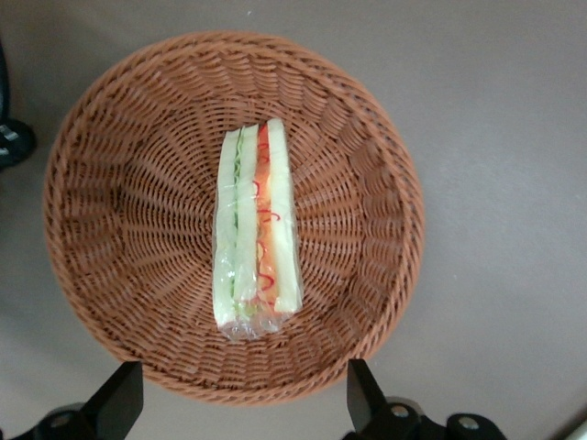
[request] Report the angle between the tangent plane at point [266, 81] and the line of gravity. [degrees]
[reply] Roughly 27°
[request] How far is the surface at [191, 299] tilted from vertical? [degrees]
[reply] Roughly 88°
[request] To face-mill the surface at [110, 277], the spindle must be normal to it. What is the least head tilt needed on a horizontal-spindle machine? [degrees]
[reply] Roughly 33°
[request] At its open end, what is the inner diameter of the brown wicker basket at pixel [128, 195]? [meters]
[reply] Roughly 0.270m
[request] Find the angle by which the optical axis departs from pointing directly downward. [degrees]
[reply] Roughly 12°
